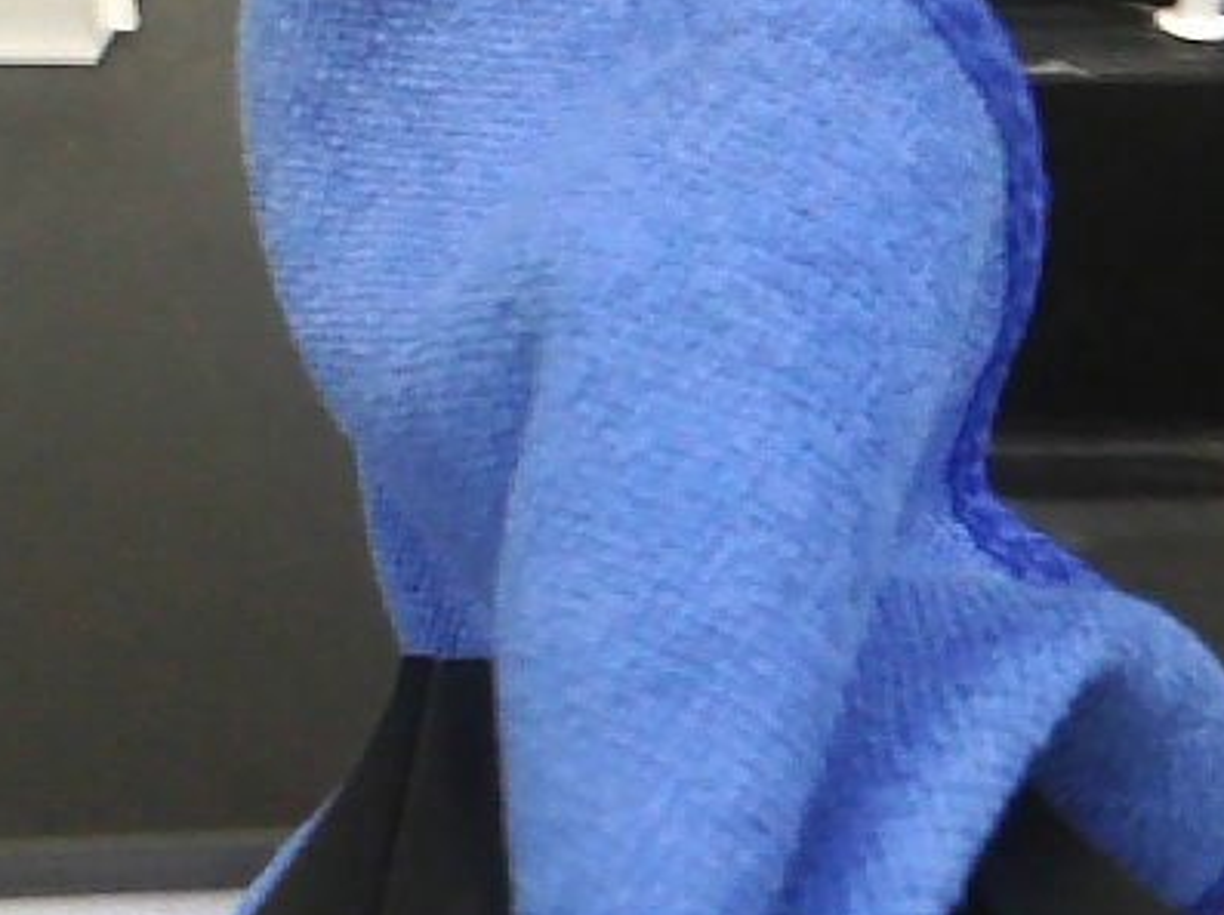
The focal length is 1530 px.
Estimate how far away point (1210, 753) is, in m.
0.11
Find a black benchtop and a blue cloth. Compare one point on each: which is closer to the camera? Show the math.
Black benchtop: pixel (32, 626), depth ≈ 47.9 cm
Blue cloth: pixel (648, 180), depth ≈ 10.2 cm
Comparison: 10.2 < 47.9
Answer: blue cloth
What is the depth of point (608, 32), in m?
0.11
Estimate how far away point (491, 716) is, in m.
0.10
